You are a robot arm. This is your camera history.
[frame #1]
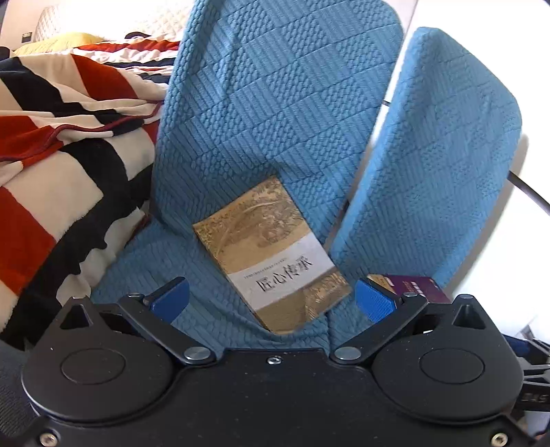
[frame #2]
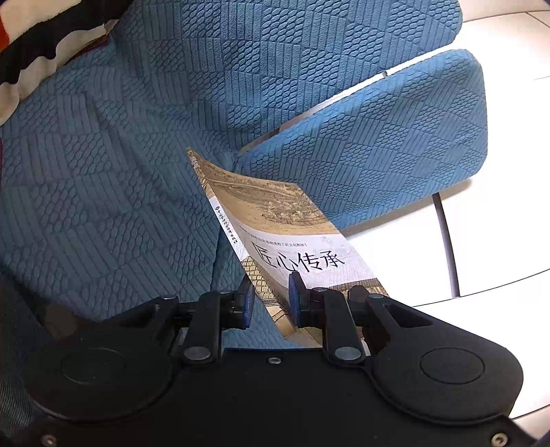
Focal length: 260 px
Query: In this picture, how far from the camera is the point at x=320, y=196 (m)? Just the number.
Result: 0.577
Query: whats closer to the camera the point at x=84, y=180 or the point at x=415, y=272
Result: point at x=84, y=180
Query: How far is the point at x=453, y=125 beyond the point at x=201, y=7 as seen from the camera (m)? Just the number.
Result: 0.127
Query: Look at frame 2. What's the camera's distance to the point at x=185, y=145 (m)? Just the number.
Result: 0.371
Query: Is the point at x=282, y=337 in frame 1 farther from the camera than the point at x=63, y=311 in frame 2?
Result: yep
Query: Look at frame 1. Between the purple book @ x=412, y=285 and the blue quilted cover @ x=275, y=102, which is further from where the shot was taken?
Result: purple book
